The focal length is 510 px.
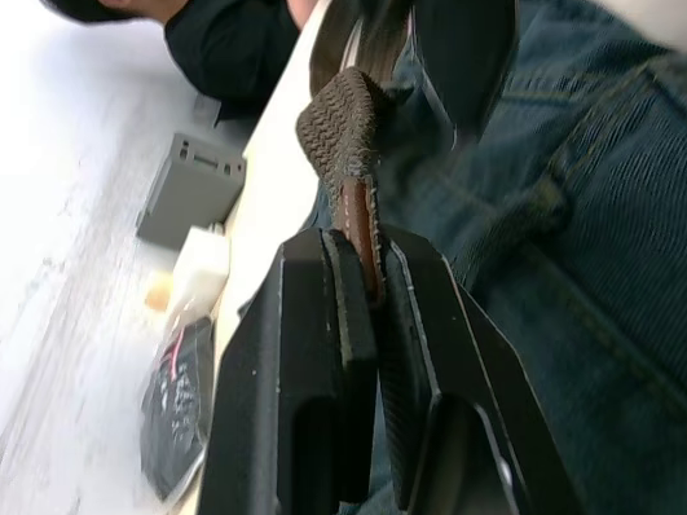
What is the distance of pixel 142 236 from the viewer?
748mm

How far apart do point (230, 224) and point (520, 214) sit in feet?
1.967

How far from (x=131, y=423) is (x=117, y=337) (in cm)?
11.5

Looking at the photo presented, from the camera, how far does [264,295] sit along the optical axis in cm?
7.1

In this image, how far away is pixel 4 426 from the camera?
1.741 feet

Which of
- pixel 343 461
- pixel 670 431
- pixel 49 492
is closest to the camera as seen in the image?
pixel 343 461

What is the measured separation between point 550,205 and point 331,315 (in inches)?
4.14

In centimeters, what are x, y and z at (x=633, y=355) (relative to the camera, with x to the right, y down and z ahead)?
(6.7, 2.3, 12.2)

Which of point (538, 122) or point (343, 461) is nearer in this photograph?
point (343, 461)

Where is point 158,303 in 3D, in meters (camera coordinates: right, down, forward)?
(-0.256, 0.063, 0.695)

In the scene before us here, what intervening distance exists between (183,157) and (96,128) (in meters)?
0.262

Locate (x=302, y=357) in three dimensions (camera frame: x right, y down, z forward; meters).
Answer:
(-0.005, 0.012, 0.061)

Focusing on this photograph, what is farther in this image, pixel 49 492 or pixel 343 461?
pixel 49 492

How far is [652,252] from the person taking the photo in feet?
0.410

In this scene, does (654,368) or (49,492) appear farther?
(49,492)

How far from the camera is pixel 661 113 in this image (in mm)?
131

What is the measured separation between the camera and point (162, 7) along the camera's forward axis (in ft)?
2.831

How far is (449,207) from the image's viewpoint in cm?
21.9

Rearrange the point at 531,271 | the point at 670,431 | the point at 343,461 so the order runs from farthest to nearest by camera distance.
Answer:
the point at 531,271 → the point at 670,431 → the point at 343,461

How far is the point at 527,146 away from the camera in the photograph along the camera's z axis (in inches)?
7.21

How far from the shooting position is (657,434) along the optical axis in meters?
0.113

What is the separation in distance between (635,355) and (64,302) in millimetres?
673

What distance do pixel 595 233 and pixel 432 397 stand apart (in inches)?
3.94
